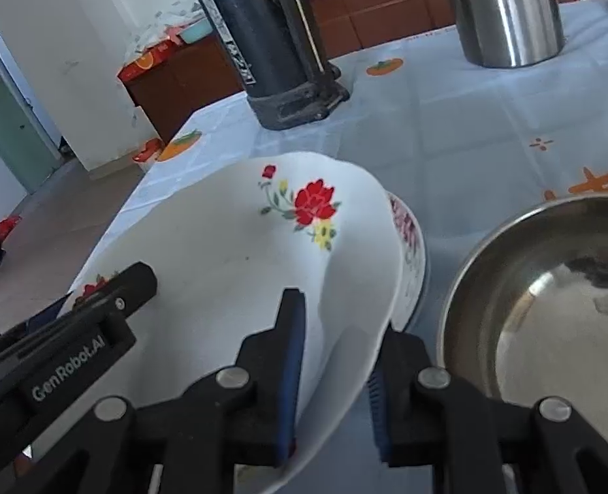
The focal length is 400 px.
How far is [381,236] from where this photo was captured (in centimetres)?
12.7

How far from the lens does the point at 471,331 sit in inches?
5.55

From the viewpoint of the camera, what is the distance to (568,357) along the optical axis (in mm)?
130

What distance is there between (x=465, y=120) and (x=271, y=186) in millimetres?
233

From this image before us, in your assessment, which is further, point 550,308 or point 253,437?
point 550,308

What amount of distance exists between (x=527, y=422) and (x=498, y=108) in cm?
32.8

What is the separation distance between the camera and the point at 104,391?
154 mm

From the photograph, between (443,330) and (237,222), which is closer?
(443,330)

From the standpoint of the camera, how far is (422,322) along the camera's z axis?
20.9 cm

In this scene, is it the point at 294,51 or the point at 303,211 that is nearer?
the point at 303,211

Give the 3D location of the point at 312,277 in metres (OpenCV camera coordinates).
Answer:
(0.003, 0.012, 0.159)

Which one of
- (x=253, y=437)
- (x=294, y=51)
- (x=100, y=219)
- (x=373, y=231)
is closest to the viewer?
(x=253, y=437)

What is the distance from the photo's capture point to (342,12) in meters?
1.811

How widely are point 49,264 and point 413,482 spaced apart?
11.032 feet

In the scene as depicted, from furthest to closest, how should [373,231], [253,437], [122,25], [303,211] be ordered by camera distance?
1. [122,25]
2. [303,211]
3. [373,231]
4. [253,437]

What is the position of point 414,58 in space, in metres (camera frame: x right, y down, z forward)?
(0.146, -0.250, 0.477)

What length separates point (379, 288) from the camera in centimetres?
11.1

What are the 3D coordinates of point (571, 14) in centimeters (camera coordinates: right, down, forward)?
(37.7, -31.9, 39.8)

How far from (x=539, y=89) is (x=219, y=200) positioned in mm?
315

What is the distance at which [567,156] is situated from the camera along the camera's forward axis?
239 millimetres

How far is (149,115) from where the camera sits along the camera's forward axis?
2.569 metres

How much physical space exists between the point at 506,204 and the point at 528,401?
0.150 metres

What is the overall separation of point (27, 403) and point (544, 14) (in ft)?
1.613
